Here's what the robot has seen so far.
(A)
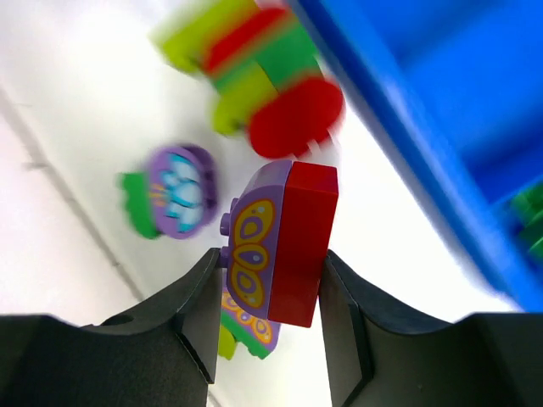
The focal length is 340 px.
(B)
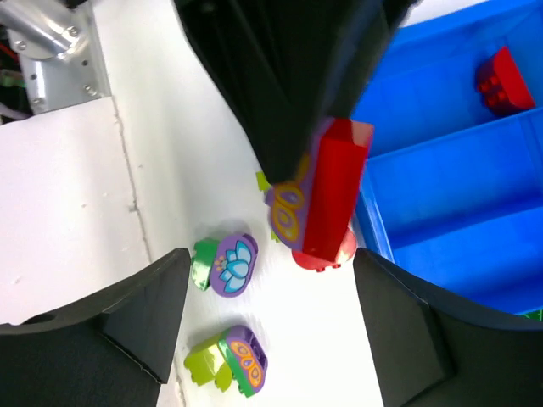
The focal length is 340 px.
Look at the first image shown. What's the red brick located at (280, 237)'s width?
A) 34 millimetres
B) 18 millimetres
B
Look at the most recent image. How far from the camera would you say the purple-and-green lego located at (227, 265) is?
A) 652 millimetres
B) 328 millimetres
B
